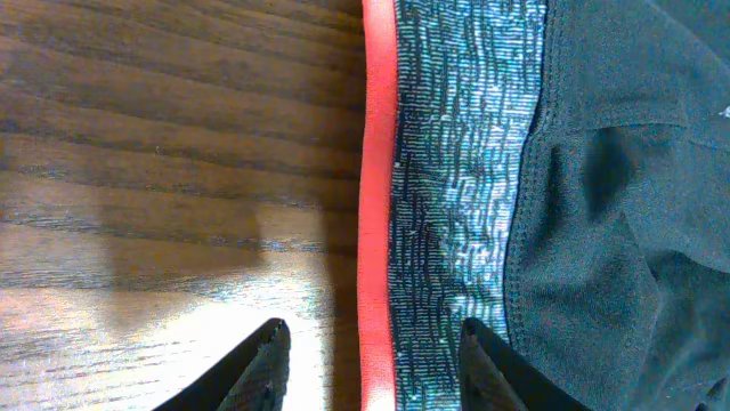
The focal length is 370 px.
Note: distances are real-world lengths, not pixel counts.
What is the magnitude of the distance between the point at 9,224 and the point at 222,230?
1.99 inches

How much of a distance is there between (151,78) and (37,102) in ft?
0.09

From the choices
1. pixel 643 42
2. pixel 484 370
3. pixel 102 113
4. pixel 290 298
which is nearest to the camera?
pixel 484 370

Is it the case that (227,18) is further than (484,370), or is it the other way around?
(227,18)

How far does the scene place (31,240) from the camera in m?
0.10

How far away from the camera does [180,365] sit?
0.367 ft

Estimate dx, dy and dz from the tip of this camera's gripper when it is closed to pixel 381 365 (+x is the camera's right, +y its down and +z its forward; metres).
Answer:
(0.005, 0.016, 0.019)

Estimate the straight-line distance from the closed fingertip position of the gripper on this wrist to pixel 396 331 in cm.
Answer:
2.6

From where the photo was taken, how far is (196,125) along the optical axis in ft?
0.35

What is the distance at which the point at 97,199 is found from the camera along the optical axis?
3.89 inches

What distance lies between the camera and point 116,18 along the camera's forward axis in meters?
0.10

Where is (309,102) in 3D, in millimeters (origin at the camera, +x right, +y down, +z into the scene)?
(-18, -33, 117)

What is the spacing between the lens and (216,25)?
0.10 meters

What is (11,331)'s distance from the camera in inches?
3.76

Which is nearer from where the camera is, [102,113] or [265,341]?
[265,341]

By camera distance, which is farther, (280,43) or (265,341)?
(280,43)

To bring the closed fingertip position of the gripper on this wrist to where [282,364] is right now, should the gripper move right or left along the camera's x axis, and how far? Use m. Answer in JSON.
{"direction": "left", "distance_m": 0.020}

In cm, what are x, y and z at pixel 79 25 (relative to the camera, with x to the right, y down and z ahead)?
(-7.3, -4.6, 9.3)

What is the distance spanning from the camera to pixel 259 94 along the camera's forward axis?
0.11 metres

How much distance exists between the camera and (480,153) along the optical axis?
0.13 metres

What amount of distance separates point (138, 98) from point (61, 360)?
7.5 cm

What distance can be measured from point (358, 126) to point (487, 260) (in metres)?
0.07

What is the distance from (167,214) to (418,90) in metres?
0.08

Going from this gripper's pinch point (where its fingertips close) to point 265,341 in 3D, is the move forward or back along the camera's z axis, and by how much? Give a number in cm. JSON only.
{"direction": "back", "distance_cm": 1.9}

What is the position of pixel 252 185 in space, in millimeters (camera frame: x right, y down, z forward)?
(-35, -6, 113)

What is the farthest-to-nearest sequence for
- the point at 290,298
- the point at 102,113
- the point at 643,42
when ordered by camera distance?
1. the point at 643,42
2. the point at 290,298
3. the point at 102,113

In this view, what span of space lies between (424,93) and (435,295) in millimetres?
66
